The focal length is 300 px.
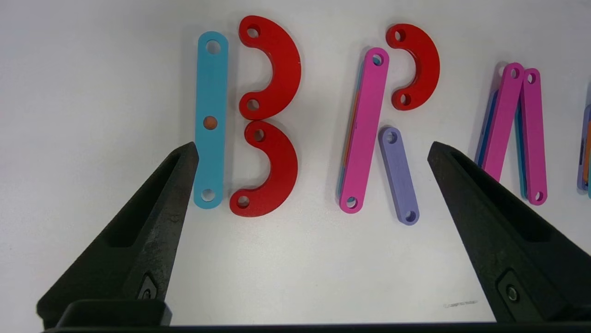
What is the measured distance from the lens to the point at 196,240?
0.727 ft

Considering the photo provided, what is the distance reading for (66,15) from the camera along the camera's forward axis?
7.39 inches

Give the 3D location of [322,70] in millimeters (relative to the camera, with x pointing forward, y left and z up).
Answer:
(231, -23, 73)

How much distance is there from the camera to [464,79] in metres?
0.263

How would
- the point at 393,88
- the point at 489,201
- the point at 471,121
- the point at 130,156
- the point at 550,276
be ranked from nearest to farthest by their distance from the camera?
the point at 550,276, the point at 489,201, the point at 130,156, the point at 393,88, the point at 471,121

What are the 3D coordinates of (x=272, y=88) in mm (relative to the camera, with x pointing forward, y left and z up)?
(215, 15, 55)

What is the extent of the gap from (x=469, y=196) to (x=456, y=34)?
221mm

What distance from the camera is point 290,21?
221mm

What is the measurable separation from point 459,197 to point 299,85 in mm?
155

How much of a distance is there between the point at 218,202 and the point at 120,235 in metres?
0.136

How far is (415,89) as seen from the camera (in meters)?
0.243

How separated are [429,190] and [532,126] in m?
0.116

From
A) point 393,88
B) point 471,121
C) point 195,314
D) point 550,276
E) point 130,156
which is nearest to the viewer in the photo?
point 550,276

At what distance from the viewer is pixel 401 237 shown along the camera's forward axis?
26.5 centimetres

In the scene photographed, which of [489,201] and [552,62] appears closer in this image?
[489,201]

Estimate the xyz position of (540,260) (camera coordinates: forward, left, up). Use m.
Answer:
(0.070, -0.059, -0.023)

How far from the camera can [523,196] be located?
293 mm

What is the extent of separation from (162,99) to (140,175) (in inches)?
2.18

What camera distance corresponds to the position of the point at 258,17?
0.207m

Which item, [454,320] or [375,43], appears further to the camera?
[454,320]

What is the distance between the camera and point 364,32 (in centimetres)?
23.6

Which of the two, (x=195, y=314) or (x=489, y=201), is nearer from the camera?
(x=489, y=201)

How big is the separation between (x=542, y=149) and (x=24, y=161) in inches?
16.55
